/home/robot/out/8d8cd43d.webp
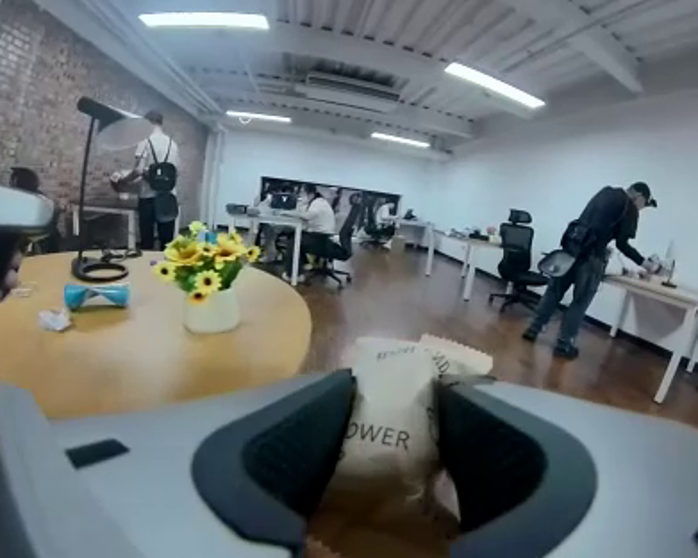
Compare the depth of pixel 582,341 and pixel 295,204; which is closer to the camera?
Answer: pixel 582,341
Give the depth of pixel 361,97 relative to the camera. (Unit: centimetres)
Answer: 356 centimeters
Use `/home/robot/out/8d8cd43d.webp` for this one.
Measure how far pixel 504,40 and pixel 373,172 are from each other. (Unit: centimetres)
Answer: 374 centimeters
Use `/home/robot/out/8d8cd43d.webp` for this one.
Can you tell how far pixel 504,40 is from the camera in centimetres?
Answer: 186 centimeters
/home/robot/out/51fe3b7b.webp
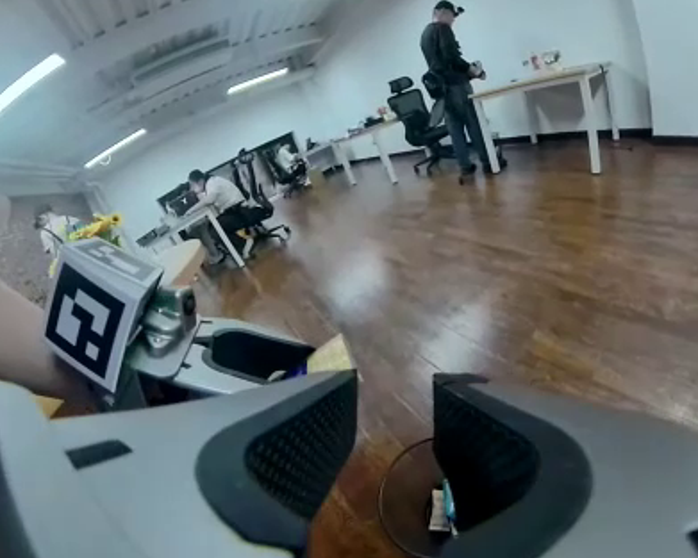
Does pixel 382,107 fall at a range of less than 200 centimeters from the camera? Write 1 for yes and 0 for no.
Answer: 0
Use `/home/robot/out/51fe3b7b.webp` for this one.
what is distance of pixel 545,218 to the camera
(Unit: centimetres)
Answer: 125 centimeters
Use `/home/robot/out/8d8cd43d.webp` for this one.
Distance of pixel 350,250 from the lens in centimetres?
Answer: 322 centimeters
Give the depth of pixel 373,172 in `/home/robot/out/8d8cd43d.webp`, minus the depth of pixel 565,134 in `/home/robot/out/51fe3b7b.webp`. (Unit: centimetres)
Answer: 345 centimeters
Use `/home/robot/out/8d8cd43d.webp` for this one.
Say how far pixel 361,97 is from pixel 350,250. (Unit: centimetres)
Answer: 243 centimeters
